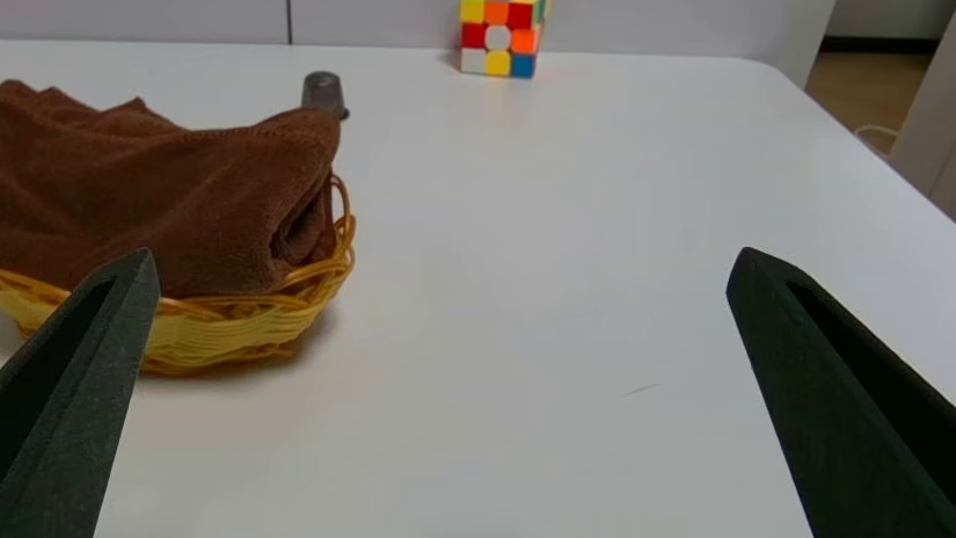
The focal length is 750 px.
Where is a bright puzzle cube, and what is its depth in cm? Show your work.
Pixel: (505, 6)
Edges: (461, 23), (541, 31)
Size in the image = √((541 - 461)² + (31 - 23)²) = 80 px
Real size ≈ 5.9 cm
Depth = focal length · real size / size in the image = 750 · 5.9 / 80 = 55.3 cm
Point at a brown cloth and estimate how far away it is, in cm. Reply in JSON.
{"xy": [48, 186], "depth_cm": 26.9}
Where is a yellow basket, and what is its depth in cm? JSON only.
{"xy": [227, 327], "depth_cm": 25.8}
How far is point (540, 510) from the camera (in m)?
0.237
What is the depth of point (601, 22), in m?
0.603
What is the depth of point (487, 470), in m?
0.251
